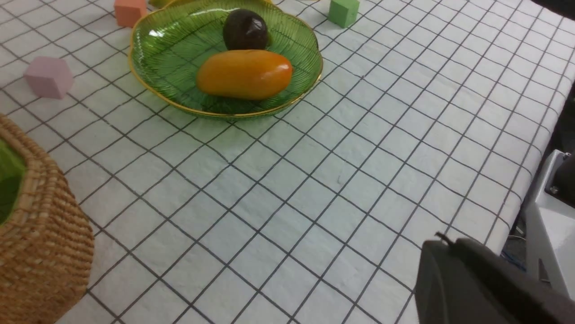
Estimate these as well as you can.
**how far away is the point at (516, 27) from the camera in this shot
I need it in centimetres.**
approximately 74.7 cm

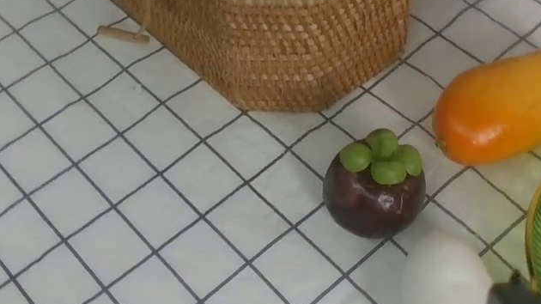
**how far away is the point at (109, 185) from the camera in this shot
I need it in centimetres.**
approximately 54.1 cm

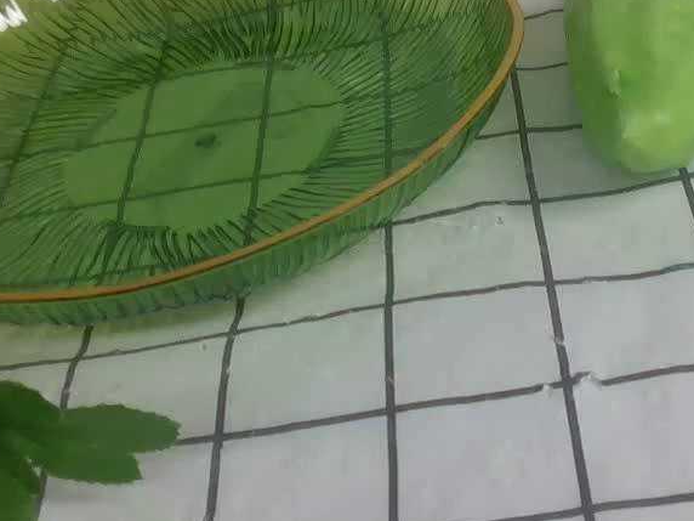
**how far away is the point at (493, 158) from the camera in this shot
I need it in centimetres.**
approximately 36.6 cm

